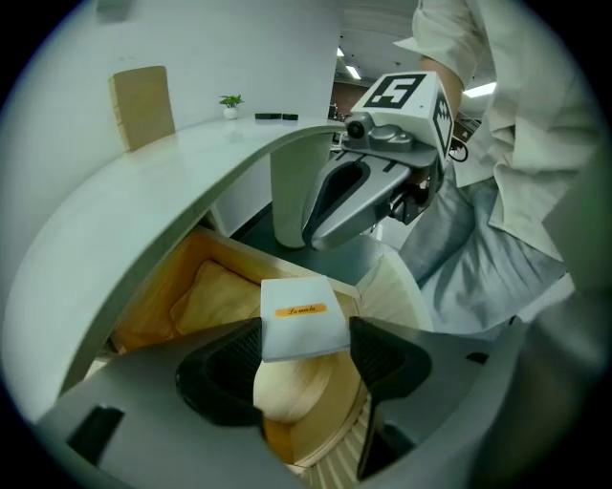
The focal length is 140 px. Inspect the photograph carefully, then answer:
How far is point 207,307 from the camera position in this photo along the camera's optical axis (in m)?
0.216

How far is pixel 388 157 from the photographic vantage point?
10.1 cm

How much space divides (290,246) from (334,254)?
32.9 centimetres

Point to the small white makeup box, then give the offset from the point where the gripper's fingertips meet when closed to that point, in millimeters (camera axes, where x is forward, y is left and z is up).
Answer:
[298, 320], offset (-12, 13, -1)

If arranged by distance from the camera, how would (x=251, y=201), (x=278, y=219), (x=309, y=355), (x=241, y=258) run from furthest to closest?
(x=251, y=201) → (x=278, y=219) → (x=241, y=258) → (x=309, y=355)

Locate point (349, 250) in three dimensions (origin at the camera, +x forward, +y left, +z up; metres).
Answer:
(1.097, -0.340, -0.035)

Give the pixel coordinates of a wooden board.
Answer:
[142,106]

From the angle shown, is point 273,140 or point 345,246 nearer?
point 273,140

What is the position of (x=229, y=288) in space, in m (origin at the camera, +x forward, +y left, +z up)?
(0.244, 0.141, -0.080)

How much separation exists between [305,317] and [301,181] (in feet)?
2.329

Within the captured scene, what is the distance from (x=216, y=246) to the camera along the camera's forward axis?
0.223 m

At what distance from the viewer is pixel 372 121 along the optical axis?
0.327ft

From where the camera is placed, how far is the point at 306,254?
1.021 m

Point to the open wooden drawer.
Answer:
(158,291)

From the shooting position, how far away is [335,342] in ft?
0.297

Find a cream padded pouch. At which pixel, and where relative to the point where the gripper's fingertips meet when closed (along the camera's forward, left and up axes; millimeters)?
(215, 297), offset (119, 172, -40)

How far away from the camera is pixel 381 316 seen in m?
0.143

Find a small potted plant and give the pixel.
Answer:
(230,102)

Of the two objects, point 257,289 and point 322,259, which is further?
point 322,259

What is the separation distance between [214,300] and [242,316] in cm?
6.0

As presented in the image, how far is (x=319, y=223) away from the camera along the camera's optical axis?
0.387 feet

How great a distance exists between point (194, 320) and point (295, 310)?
22.6 centimetres
